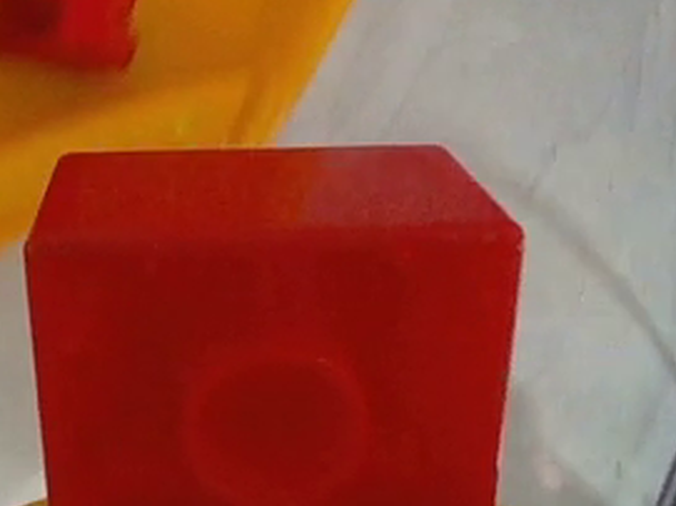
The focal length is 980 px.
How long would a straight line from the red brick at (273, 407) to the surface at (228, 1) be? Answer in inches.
I'd say 7.3in.
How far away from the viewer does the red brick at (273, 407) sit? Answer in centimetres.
6.4cm.
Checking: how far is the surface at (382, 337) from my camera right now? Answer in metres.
Around 0.063m.
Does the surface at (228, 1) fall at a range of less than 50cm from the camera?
Yes.
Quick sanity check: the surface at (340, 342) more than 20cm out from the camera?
No.
